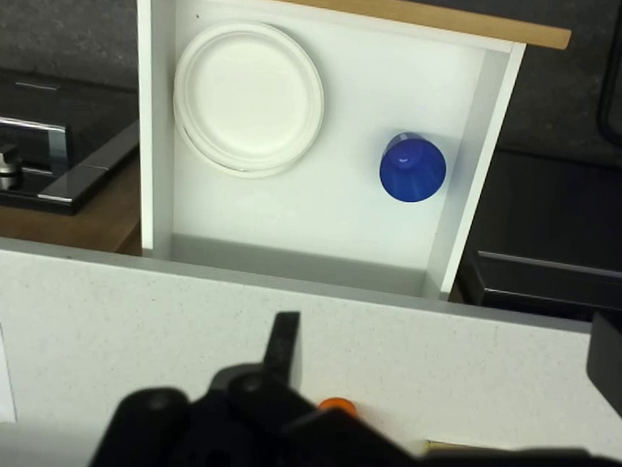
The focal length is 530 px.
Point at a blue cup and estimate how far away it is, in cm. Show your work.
Pixel: (411, 161)
Opposite edges: (397, 199), (427, 140)
Apparent span = sqrt((427 - 397)^2 + (199 - 140)^2) = 66 px
Physical span ≈ 7.6 cm
Distance from the camera = focal length * physical span / apparent span = 530 * 7.6 / 66 = 61.0 cm
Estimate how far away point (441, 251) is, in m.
0.704
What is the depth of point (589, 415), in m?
0.682
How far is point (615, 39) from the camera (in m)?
1.237
